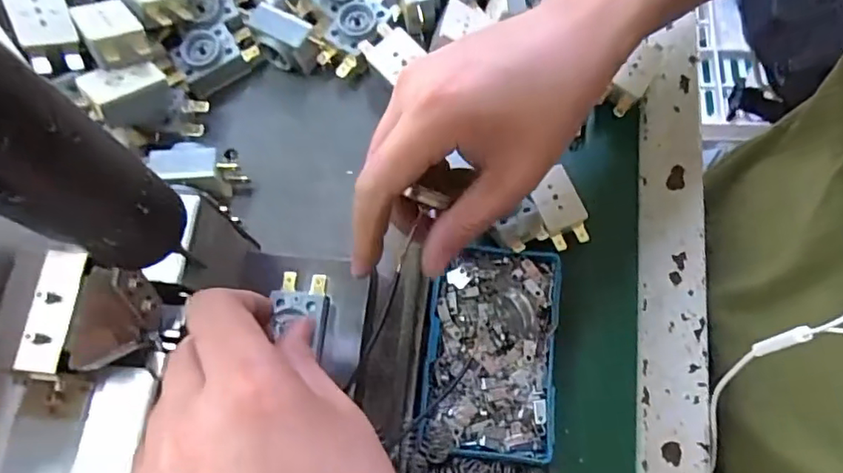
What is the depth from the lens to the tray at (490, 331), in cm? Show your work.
Opposite edges: (503, 248), (485, 456)
True span parallel to the image plane ≈ 11.3 cm
Span in pixels = √((503 - 485)² + (456 - 248)²) = 209 px
Focal length ≈ 560 px
Distance = focal length · true span / span in pixels = 560 · 11.3 / 209 = 30.3 cm
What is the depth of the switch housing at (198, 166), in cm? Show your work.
Opposite edges: (148, 154), (250, 180)
True span parallel to the image plane ≈ 5.9 cm
Span in pixels = √((250 - 148)² + (180 - 154)²) = 105 px
Distance = focal length · true span / span in pixels = 560 · 5.9 / 105 = 31.5 cm
